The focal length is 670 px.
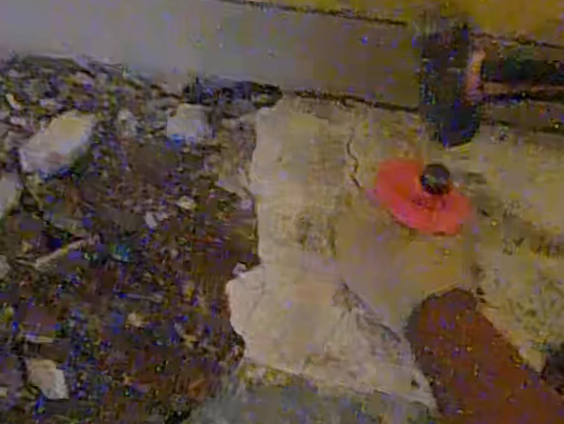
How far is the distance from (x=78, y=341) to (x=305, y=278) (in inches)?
8.28

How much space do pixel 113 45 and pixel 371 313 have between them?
42.9cm

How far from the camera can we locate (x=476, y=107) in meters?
0.676

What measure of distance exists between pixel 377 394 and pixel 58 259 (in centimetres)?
33.0

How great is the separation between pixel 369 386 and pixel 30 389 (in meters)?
0.284

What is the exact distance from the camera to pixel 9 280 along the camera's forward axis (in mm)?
634

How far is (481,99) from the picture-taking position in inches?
26.57

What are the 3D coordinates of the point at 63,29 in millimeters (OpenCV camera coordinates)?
(-251, -208, 775)

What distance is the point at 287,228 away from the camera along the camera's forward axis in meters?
0.641

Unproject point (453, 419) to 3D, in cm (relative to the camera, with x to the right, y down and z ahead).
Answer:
(13.5, 16.3, 52.6)

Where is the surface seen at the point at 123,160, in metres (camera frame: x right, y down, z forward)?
(-0.170, -0.055, 0.724)

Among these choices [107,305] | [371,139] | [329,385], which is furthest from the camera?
[371,139]

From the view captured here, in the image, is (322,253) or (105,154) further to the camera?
(105,154)

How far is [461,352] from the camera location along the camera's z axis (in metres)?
0.563

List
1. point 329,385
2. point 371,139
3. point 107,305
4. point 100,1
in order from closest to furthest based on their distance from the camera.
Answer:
point 329,385 → point 107,305 → point 371,139 → point 100,1

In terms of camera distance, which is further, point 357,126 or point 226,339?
point 357,126

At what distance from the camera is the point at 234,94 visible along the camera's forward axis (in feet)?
2.470

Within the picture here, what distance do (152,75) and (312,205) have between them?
0.829 ft

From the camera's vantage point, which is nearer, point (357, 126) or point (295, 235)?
point (295, 235)

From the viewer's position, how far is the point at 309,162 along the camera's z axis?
0.689m

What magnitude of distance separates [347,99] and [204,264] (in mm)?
238

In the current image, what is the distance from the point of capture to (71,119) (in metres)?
0.742

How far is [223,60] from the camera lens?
2.461 ft
